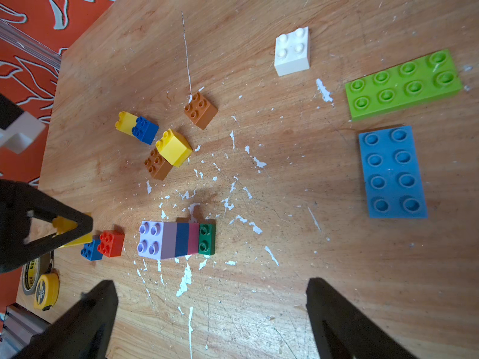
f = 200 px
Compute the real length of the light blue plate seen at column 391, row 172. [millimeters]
around 64 millimeters
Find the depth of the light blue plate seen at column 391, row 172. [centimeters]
around 15.1 centimeters
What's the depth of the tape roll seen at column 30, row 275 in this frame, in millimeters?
around 465 millimeters
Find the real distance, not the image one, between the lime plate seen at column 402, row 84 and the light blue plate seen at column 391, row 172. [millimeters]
around 67 millimeters
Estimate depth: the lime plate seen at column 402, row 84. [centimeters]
around 15.8 centimeters
